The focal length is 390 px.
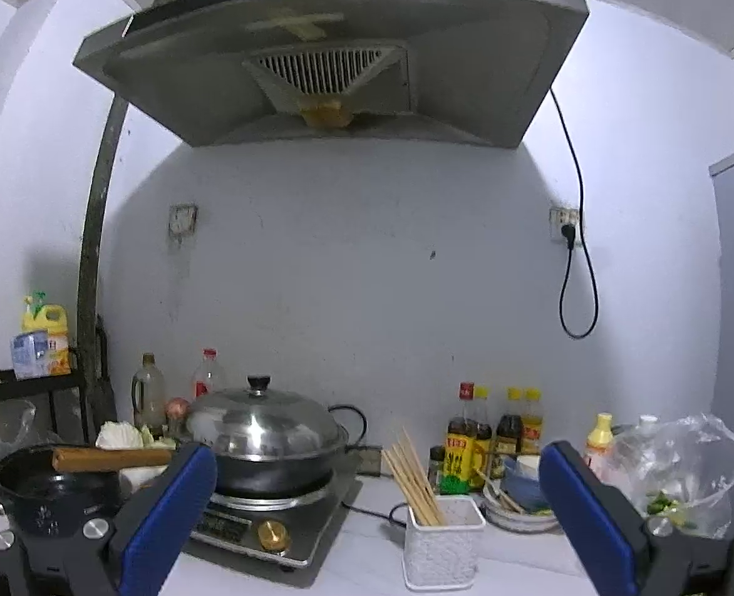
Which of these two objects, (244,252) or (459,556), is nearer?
(459,556)

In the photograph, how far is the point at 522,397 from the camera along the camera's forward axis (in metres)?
0.805

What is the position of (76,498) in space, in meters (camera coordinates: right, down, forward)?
(-0.405, 0.262, 0.361)

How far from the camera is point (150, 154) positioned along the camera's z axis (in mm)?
1032

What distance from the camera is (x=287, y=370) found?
921mm

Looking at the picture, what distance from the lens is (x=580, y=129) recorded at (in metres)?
0.853

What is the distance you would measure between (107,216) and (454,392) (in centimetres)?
118.9

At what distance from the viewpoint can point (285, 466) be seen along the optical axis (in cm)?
52.1

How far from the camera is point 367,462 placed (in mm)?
871

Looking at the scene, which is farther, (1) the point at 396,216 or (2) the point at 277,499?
(1) the point at 396,216

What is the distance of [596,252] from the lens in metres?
0.832

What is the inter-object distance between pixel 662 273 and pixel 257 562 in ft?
3.667

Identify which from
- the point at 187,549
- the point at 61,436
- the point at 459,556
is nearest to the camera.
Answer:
the point at 459,556

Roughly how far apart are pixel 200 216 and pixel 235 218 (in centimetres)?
11.6

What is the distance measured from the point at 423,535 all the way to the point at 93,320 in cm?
105.9

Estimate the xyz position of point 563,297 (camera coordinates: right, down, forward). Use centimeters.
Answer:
(46.9, -1.0, 83.8)

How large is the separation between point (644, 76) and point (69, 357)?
1.934 m

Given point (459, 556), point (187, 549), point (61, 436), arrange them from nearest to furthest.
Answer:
point (459, 556)
point (187, 549)
point (61, 436)

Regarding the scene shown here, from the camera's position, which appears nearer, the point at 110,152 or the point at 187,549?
the point at 187,549

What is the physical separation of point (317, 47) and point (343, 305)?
1.906 ft

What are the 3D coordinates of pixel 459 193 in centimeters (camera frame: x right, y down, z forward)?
(22.1, -25.6, 89.0)

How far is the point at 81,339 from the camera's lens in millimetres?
904

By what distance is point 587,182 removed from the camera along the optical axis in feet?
2.771
